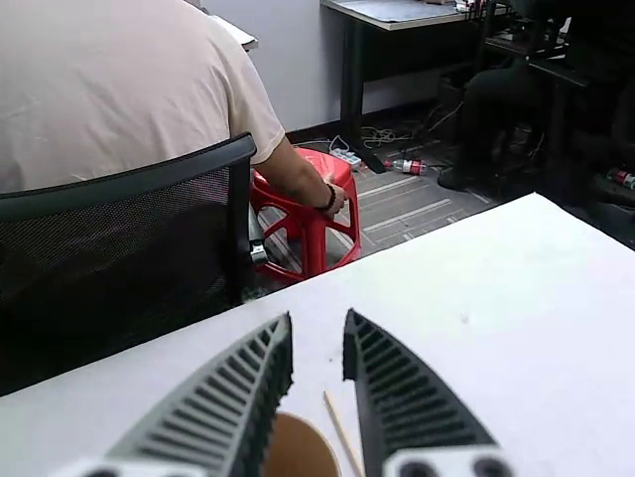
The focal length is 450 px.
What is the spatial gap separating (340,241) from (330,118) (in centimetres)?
87.6

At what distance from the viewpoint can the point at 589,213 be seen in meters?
1.641

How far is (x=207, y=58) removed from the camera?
0.573 metres

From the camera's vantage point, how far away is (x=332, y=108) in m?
2.263

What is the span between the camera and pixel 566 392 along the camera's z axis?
1.446 ft

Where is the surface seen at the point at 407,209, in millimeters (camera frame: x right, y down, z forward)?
(414, -97, 1861)

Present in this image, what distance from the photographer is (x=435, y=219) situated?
1.820m

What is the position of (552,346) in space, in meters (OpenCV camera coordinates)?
(0.257, 0.119, 0.476)

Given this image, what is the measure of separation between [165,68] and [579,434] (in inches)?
22.85

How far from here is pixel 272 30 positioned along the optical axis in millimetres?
1898

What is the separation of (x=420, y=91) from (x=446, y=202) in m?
0.826

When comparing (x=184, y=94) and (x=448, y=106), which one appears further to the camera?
(x=448, y=106)

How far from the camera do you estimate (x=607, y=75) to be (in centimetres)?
138.3

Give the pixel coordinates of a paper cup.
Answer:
(298, 447)

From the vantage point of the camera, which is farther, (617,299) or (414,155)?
(414,155)

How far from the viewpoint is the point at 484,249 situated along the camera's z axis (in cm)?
57.0

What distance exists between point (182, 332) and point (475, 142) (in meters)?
1.698

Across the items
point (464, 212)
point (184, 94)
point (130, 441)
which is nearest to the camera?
point (130, 441)
